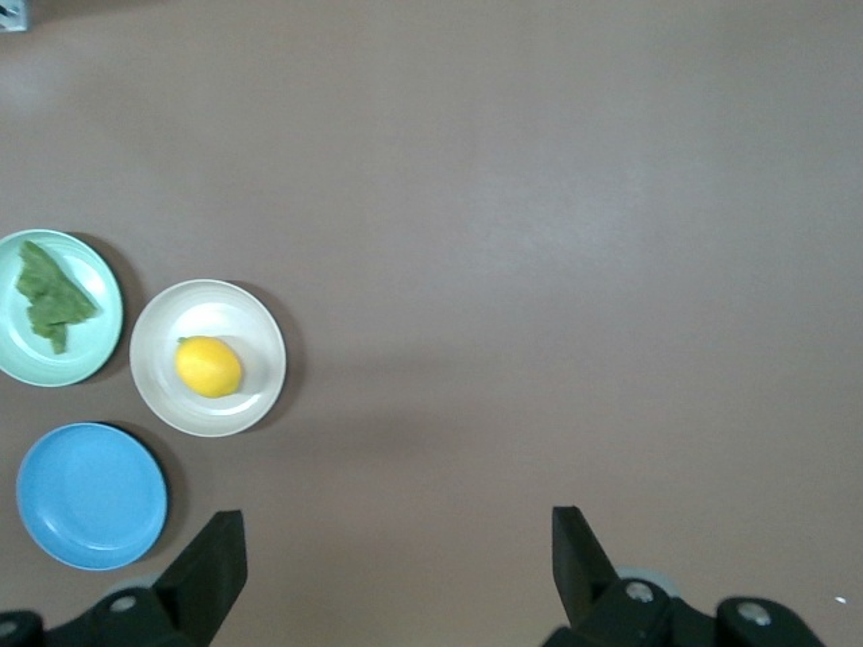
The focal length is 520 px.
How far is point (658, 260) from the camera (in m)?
0.624
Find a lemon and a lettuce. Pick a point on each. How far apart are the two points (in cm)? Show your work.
Lemon: pixel (209, 367), depth: about 60.6 cm
Lettuce: pixel (51, 299), depth: about 65.9 cm
Offset across the image: about 24.1 cm
Depth offset = 65.9 - 60.6 = 5.3 cm
Straight-line distance = sqrt(offset across the image^2 + depth offset^2) = sqrt(24.1^2 + 5.3^2) = 24.7 cm
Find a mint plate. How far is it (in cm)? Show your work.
Location: (97, 347)
Edges: (62, 232), (62, 386)
Apparent size = 386 - 232 = 154 px
True size: about 19.6 cm
Depth = focal length * true size / apparent size = 520 * 19.6 / 154 = 66.2 cm
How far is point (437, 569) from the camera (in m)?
0.676
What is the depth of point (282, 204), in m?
0.649
